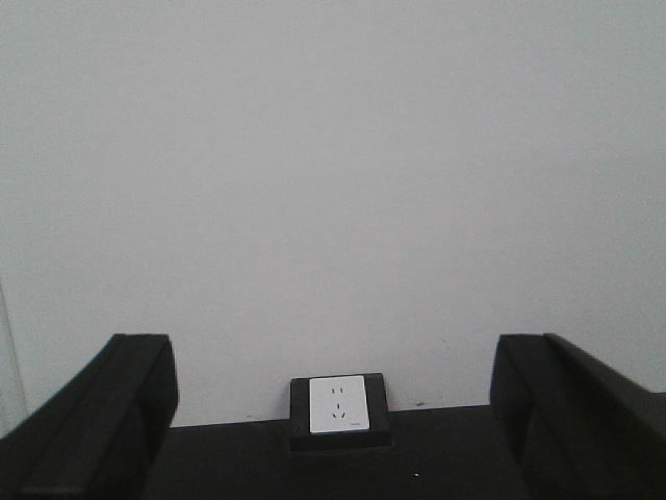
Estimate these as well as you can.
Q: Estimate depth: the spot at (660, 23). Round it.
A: 72 centimetres
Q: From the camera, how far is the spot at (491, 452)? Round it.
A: 68 centimetres
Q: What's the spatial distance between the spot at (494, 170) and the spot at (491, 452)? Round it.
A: 39 centimetres
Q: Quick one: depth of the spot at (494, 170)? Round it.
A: 76 centimetres
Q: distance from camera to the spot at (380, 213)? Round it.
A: 77 centimetres
